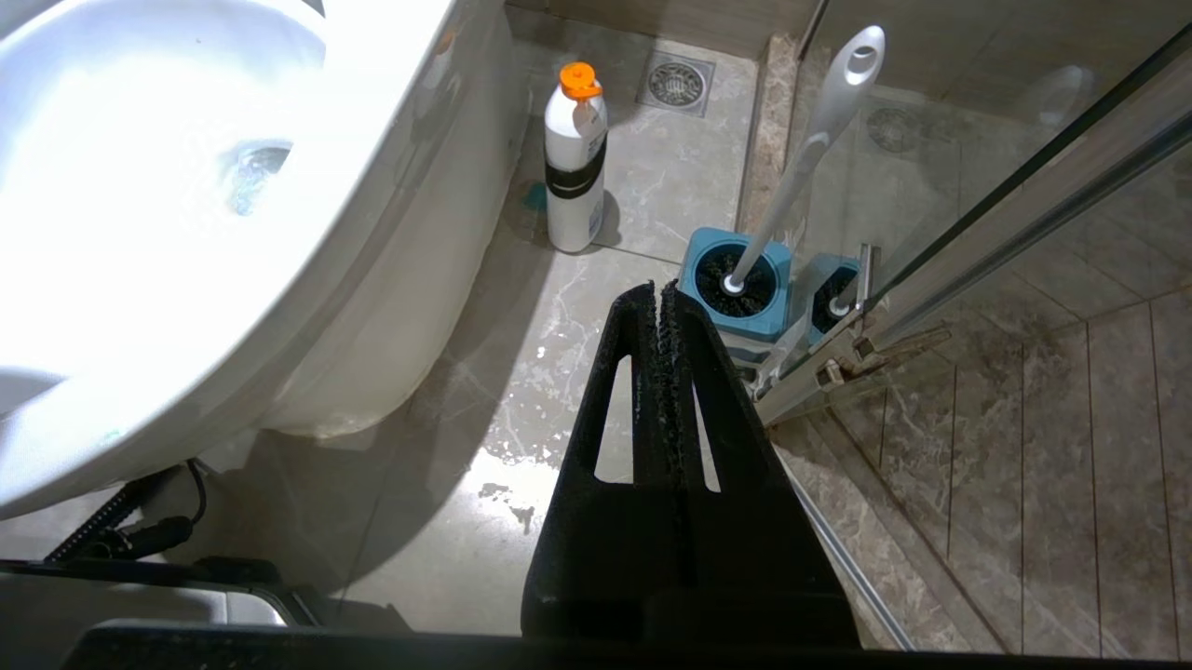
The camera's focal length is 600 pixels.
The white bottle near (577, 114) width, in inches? Roughly 2 inches.
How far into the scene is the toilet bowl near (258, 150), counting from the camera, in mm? Roughly 533 millimeters.
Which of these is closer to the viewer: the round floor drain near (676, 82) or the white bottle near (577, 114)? The white bottle.
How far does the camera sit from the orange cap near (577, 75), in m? Roughly 0.49 meters.
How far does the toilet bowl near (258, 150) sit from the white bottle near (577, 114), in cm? Roughly 29 centimeters.
